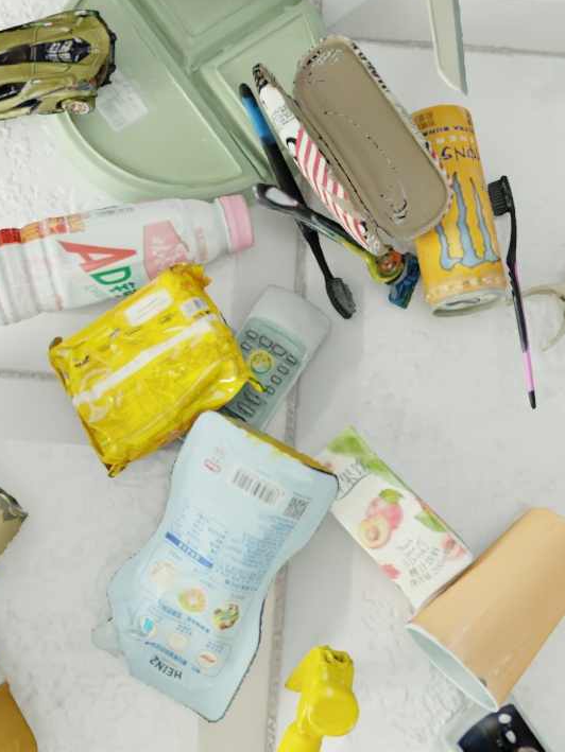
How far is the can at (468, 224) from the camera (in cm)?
70.8
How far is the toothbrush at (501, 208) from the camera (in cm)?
70.2
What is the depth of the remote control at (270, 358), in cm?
70.1
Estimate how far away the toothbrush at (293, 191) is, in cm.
71.2
